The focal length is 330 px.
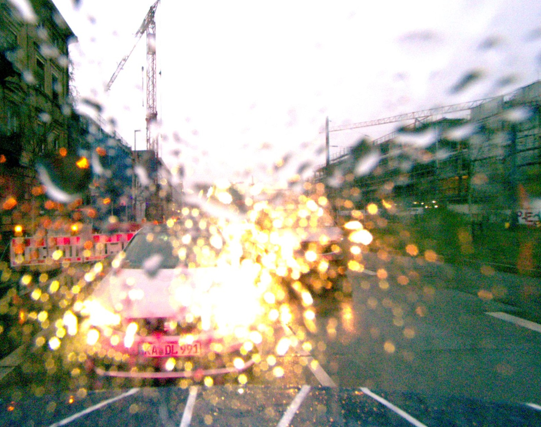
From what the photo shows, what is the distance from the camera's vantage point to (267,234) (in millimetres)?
9018

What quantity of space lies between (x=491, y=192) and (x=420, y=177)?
1802 cm

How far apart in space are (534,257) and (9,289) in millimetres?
17005

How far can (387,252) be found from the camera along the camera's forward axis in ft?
44.1

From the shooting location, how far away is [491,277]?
922 cm

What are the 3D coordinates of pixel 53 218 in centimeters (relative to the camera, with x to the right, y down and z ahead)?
(-1395, 33, 1861)

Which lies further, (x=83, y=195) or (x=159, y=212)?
(x=159, y=212)

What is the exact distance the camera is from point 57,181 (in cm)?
1936

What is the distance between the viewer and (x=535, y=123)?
182ft

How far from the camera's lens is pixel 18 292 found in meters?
8.51

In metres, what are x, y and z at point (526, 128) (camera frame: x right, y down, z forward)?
(34.48, -11.82, 56.57)

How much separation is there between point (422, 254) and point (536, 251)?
19.3 ft

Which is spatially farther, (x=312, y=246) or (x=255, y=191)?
(x=255, y=191)

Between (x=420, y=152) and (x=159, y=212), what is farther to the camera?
(x=420, y=152)

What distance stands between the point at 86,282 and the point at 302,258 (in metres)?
7.12

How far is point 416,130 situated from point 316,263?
8030 centimetres

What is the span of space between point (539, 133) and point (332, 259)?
5767cm

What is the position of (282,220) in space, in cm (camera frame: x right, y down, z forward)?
(16, 17, 784)

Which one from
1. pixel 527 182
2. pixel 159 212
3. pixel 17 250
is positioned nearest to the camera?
pixel 17 250

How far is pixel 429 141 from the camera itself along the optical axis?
7637cm

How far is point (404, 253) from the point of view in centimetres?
1291

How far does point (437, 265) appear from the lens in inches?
425

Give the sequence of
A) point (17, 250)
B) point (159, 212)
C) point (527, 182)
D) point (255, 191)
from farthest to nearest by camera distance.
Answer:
point (255, 191) → point (527, 182) → point (159, 212) → point (17, 250)
